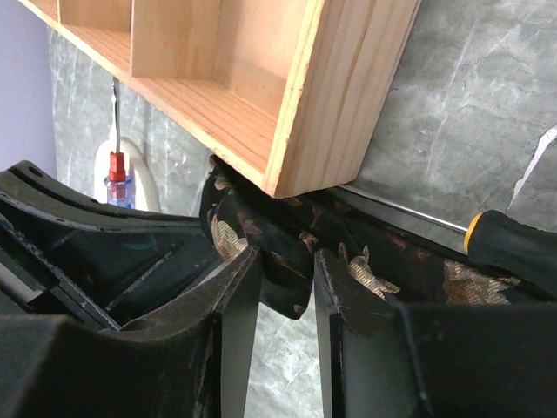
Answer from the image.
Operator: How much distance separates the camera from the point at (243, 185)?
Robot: 17.0 cm
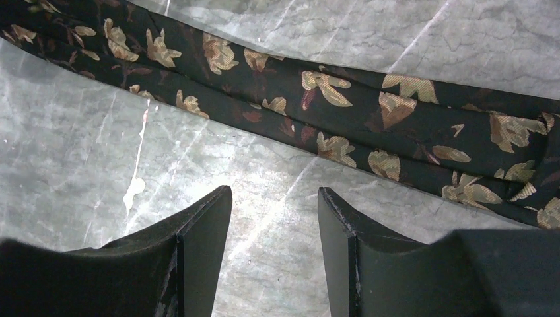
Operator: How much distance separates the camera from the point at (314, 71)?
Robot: 17.1 cm
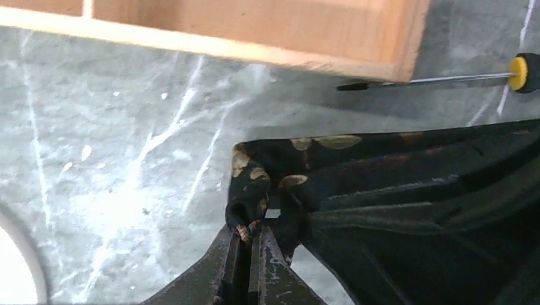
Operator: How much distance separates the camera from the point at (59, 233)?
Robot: 22.3 cm
